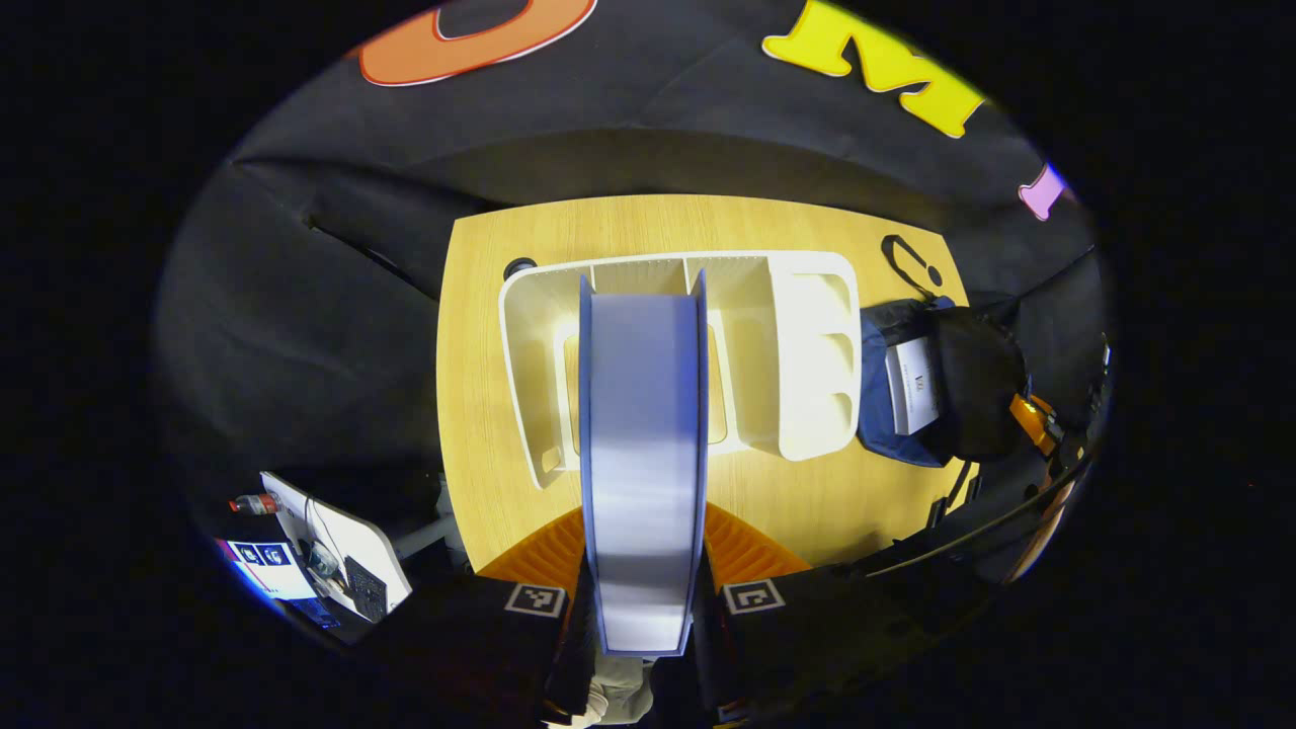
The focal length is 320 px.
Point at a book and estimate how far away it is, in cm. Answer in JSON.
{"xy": [643, 456], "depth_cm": 10.3}
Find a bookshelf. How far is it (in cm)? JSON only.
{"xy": [800, 354], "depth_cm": 27.0}
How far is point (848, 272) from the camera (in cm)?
26.5
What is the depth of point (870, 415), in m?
0.408
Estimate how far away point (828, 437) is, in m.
0.282
